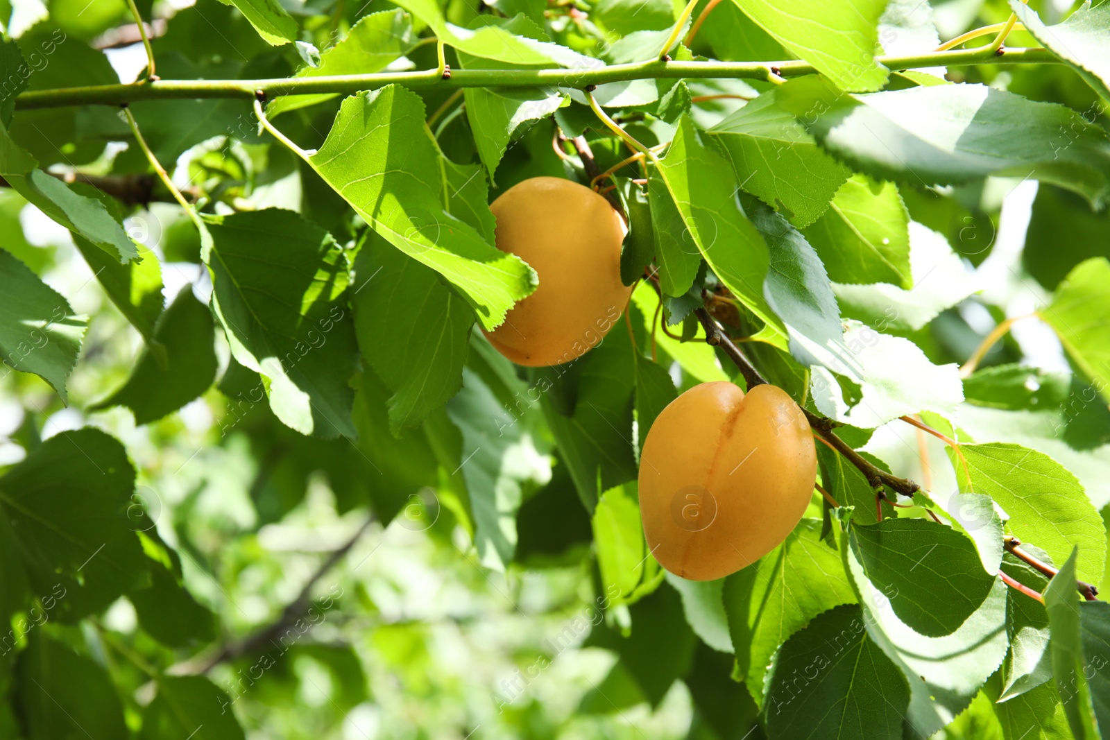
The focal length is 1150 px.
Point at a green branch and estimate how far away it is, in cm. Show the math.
Pixel: (505, 79)
Opposite edges: (16, 102), (1049, 55)
Span in pixels = sqrt((1049 - 16)^2 + (102 - 55)^2) = 1034 px
Actual span: about 24.2 cm
Distance from the camera = focal length * actual span / span in pixels = 1150 * 24.2 / 1034 = 26.9 cm
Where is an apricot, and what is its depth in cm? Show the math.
Pixel: (724, 477)
Opposite edges: (673, 573), (775, 386)
Span in pixels = sqrt((775 - 673)^2 + (573 - 386)^2) = 213 px
Actual span: about 4.8 cm
Distance from the camera = focal length * actual span / span in pixels = 1150 * 4.8 / 213 = 25.9 cm
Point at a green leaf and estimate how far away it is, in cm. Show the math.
Pixel: (415, 199)
Opposite edges: (342, 107), (508, 307)
Span in pixels = sqrt((508 - 342)^2 + (307 - 107)^2) = 260 px
Actual span: about 5.8 cm
Distance from the camera = focal length * actual span / span in pixels = 1150 * 5.8 / 260 = 25.7 cm
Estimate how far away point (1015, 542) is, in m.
0.270
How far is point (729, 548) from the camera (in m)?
0.263
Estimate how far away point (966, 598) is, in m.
0.254
